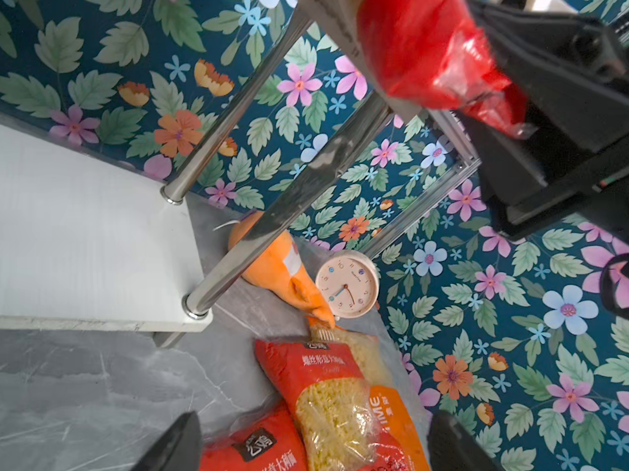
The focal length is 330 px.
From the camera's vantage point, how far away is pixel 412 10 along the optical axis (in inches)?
4.29

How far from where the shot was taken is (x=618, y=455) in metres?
0.546

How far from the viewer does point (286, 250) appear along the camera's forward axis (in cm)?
50.5

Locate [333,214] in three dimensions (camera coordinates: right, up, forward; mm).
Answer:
(45, 46, 821)

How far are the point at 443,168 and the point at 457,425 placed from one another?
83.5 centimetres

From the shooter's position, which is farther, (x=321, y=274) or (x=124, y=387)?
(x=321, y=274)

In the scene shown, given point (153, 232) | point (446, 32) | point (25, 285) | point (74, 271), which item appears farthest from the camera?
point (153, 232)

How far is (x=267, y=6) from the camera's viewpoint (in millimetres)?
469

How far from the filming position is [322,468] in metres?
0.353

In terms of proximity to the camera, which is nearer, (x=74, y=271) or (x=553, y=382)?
(x=74, y=271)

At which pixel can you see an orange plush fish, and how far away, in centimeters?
[273,264], 49.6 centimeters

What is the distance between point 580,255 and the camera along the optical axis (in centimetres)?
64.8

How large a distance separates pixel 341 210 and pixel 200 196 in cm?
33.7

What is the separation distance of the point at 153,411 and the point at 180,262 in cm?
14.5

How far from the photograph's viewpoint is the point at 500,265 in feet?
2.435

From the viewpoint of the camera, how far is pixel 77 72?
0.442m

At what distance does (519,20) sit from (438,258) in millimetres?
756

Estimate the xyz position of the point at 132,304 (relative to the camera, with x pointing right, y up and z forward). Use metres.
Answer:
(-0.167, -0.060, 0.306)
